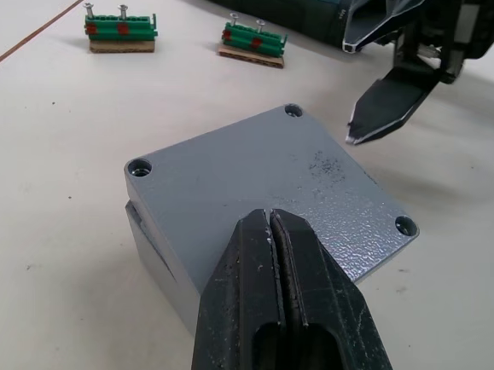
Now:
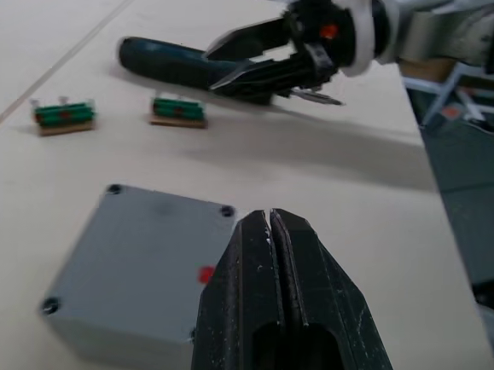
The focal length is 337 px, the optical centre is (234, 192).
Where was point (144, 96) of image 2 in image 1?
[214, 23]
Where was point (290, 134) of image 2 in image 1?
hidden
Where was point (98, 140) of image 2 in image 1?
[158, 65]
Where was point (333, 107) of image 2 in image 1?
hidden
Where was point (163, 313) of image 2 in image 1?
hidden
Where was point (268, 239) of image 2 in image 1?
on the gripper
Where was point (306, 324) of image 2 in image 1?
on the gripper
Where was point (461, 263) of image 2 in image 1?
out of view
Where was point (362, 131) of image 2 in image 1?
[465, 98]
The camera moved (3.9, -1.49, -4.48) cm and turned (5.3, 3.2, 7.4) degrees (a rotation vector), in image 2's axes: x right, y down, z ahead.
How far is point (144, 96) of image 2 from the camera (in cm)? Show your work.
Same point in image 1: (214, 23)
Lens distortion: small
With the camera's turn undone = (214, 23) rotated by (-5.3, -3.2, -7.4) degrees = (177, 64)
Disparity in x = 177 − 144 = 33 px
Pixels from centre = 177 − 234 = -57 px
Depth = (focal length × move right − pixels from centre × move ahead) ÷ disparity = (337 × 3.9 − (-57) × (-4.48)) ÷ 33 = (1314.3 − 255.36) ÷ 33 = 1058.94 ÷ 33 = 32.1 cm
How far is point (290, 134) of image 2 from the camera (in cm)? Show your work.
Same point in image 1: hidden, so can't triangulate
Depth ≈ 32.1 cm
